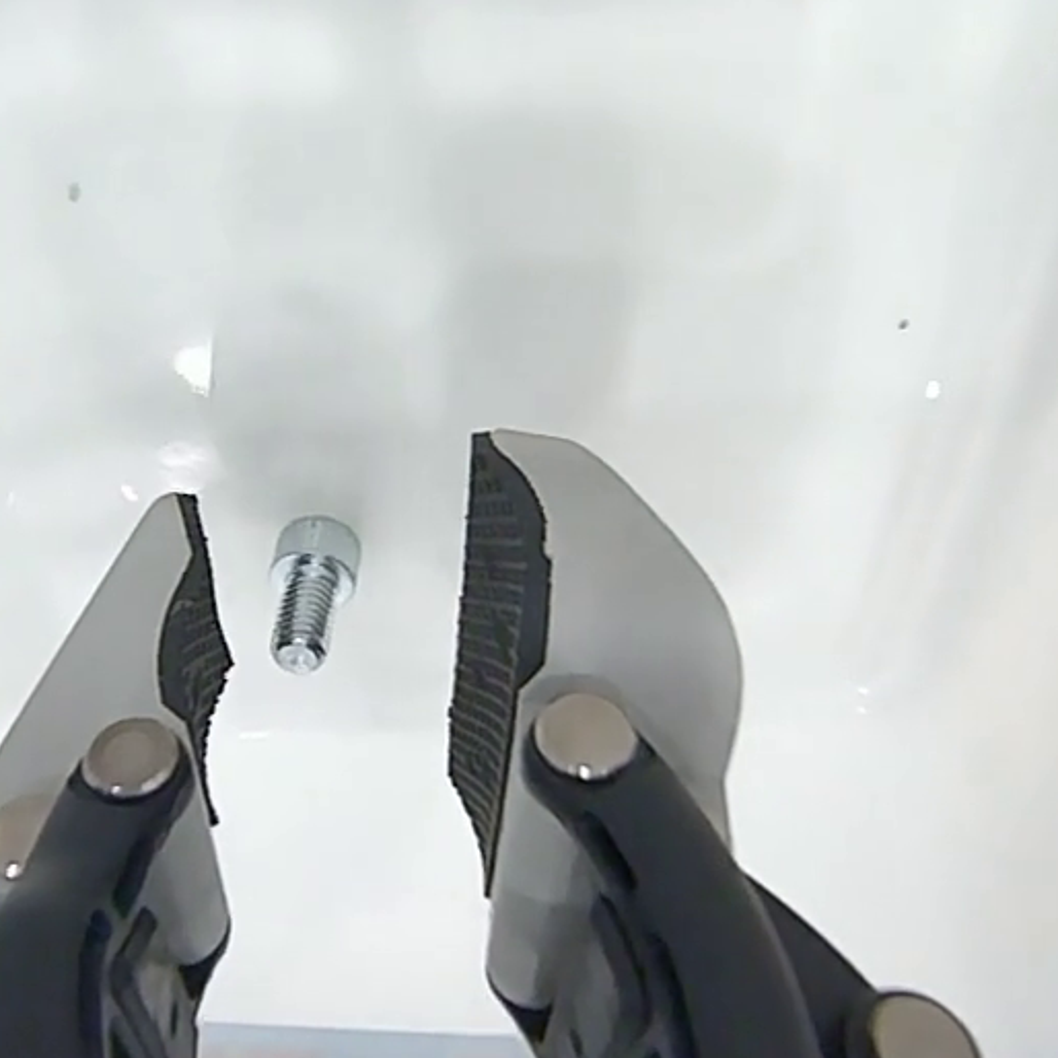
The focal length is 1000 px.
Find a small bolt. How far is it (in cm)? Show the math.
Pixel: (315, 552)
Endpoints: (295, 671), (326, 517)
Span in pixels = sqrt((326 - 295)^2 + (671 - 517)^2) = 157 px
Real span: about 2.2 cm
Depth = focal length * real span / span in pixels = 1000 * 2.2 / 157 = 14.0 cm
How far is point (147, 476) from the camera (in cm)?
13.9
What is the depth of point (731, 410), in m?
0.124
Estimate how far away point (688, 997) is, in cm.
6.7
